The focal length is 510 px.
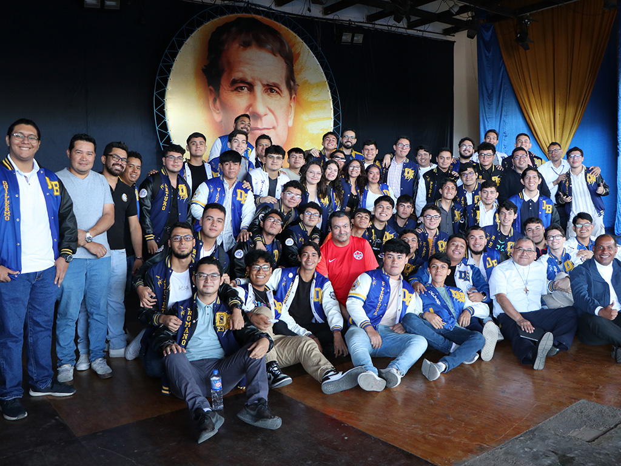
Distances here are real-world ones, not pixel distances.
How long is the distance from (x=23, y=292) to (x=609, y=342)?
13.2 ft

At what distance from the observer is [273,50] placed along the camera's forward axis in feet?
26.2

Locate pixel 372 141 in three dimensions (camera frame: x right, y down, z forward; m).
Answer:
(0.73, -1.09, 6.06)

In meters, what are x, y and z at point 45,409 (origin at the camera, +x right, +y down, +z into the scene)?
(-1.54, 1.02, 2.96)

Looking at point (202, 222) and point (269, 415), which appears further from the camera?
point (202, 222)

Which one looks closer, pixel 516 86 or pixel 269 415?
pixel 269 415

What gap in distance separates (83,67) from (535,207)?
585cm

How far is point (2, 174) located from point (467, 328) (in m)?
3.38

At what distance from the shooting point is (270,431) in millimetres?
2707

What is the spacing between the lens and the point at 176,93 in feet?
23.6

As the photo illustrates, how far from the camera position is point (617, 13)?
8055mm

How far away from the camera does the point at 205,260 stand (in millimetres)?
3145

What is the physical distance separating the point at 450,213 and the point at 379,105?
4.82 metres

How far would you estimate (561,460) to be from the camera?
236 cm

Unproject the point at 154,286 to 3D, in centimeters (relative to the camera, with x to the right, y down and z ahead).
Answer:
(-105, 36, 343)

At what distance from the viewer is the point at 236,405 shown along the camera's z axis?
9.98ft

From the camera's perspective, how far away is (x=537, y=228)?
4887 millimetres

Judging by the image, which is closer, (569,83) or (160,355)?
(160,355)

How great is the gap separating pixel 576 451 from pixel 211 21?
22.8 feet

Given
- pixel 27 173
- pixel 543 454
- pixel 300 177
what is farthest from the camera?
pixel 300 177

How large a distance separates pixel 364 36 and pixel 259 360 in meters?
7.90

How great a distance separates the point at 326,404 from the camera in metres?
3.04

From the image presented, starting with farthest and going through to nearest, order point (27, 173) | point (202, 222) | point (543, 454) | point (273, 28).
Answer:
1. point (273, 28)
2. point (202, 222)
3. point (27, 173)
4. point (543, 454)
